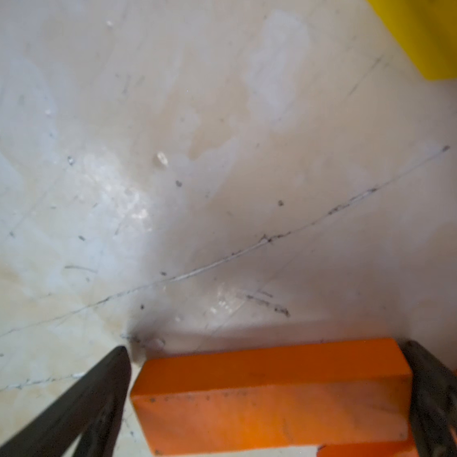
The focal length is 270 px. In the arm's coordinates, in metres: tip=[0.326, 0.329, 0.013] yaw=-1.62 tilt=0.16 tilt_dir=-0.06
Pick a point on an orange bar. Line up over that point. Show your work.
Orange bar: pixel (271, 396)
Spot straight below the gripper: (258, 367)
Gap right in the image ≈ 0.004 m
Gap up in the image ≈ 0.001 m
Image right, in the arm's axes = (cos(yaw), sin(yaw)) = (cos(-1.62), sin(-1.62)) = (-0.049, -0.999)
Image up, in the arm's axes = (-sin(yaw), cos(yaw)) = (0.999, -0.049)
Move = gap right × image right + gap up × image up = 0.004 × (-0.049, -0.999) + 0.001 × (0.999, -0.049) = (0.001, -0.004) m
Target = tip + move = (0.326, 0.329) + (0.001, -0.004) = (0.327, 0.325) m
Length of the move = √(0.001² + (-0.004)²) = 0.004 m
Lined up already (within 0.02 m)? 0.004 < 0.02, so yes
